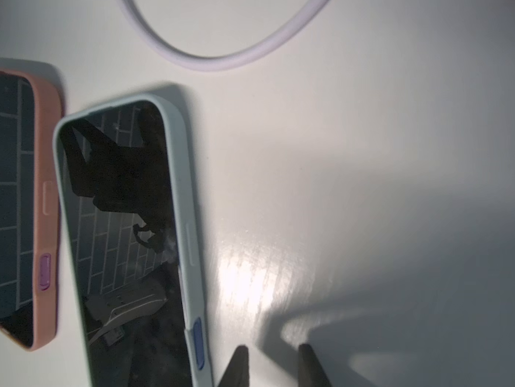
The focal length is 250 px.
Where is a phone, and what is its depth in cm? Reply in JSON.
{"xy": [14, 105], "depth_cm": 12.9}
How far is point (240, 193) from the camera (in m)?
0.097
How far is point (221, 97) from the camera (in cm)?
9.6
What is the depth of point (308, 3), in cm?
8.0
